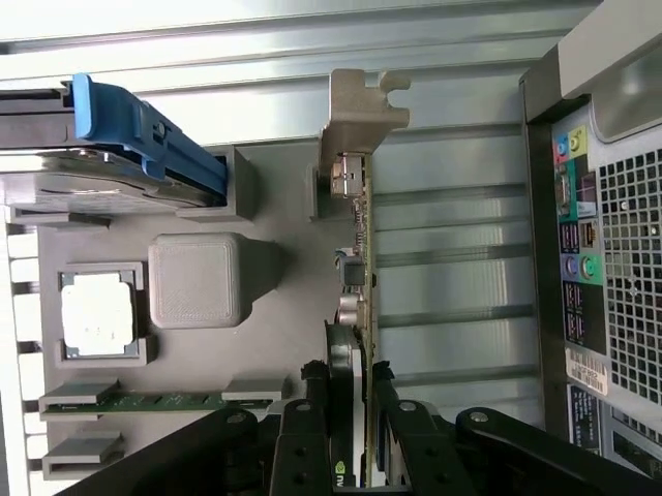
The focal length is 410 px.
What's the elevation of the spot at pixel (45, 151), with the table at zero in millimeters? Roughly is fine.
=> Approximately 157 mm
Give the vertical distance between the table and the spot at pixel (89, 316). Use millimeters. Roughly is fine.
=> Approximately 24 mm
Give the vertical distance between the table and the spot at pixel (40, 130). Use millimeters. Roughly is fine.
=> Approximately 157 mm
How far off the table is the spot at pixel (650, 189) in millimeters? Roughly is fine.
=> Approximately 88 mm
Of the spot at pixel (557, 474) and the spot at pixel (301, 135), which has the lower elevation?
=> The spot at pixel (301, 135)
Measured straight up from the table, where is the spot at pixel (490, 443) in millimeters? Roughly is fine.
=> Approximately 172 mm
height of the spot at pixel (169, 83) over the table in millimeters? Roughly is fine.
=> Approximately 0 mm
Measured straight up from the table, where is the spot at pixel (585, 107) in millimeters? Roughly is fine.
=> Approximately 48 mm
